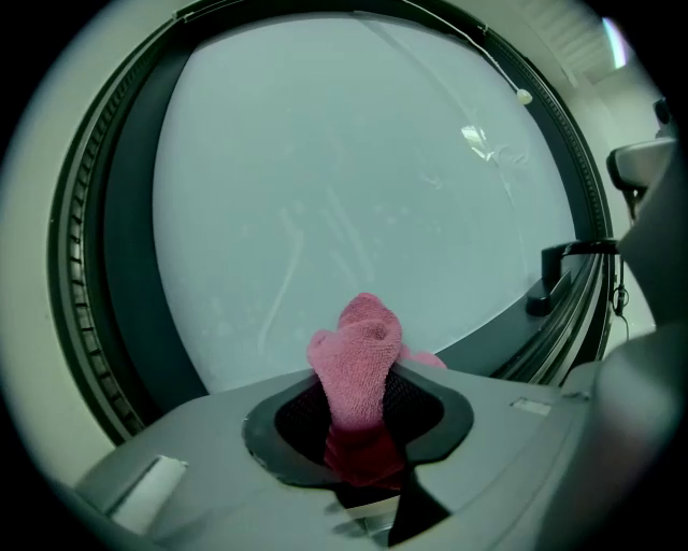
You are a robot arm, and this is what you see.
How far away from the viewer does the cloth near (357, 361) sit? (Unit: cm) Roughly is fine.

8

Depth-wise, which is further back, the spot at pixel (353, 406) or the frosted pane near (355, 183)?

frosted pane near (355, 183)

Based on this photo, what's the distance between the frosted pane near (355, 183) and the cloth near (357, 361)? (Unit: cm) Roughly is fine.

13

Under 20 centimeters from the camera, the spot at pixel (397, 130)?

Yes

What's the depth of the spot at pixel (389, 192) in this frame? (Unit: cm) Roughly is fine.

13

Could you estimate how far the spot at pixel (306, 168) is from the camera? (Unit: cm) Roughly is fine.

12

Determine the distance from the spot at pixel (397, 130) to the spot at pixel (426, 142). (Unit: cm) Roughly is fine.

3

